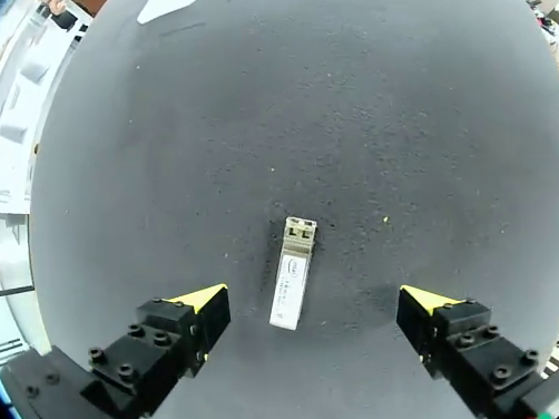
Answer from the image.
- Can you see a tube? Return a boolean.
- false
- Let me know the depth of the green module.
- There isn't a green module in this view.
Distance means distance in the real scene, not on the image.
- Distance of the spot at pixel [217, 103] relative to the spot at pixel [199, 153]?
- ~1.3 inches
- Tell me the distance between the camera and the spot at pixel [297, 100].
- ~4.6 inches
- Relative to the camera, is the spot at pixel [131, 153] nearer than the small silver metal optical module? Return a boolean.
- false
